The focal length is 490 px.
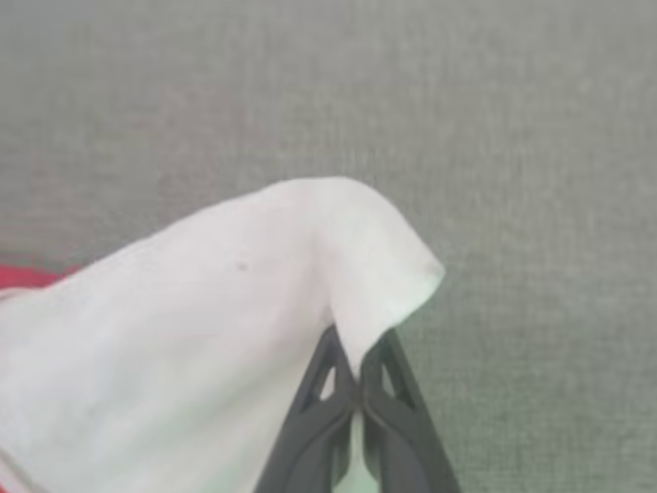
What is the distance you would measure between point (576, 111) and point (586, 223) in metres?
0.05

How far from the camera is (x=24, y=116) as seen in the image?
20.8 cm

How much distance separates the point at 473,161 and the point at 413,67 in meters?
0.05

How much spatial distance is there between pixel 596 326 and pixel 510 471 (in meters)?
0.06

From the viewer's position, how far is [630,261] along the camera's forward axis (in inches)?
6.74

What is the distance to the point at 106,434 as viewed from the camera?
12.9 centimetres

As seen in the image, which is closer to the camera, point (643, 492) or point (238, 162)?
point (643, 492)

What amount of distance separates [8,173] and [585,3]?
0.846 feet

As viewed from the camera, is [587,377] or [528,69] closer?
[587,377]

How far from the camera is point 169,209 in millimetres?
187

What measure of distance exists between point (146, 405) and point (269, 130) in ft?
0.37

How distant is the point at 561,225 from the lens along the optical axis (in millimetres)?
177

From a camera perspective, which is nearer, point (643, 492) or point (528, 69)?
point (643, 492)

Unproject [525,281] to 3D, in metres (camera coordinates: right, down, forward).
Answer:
(0.070, 0.013, 0.170)

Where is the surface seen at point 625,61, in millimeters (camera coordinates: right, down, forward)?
(126, -79, 202)

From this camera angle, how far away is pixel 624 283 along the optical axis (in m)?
0.17

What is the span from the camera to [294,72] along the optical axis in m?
0.21

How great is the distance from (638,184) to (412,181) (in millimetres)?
86

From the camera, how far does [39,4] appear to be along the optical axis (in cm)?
23.4

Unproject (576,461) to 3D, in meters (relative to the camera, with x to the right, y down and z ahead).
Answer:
(0.079, 0.068, 0.151)

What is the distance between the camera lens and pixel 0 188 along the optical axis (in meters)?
0.20
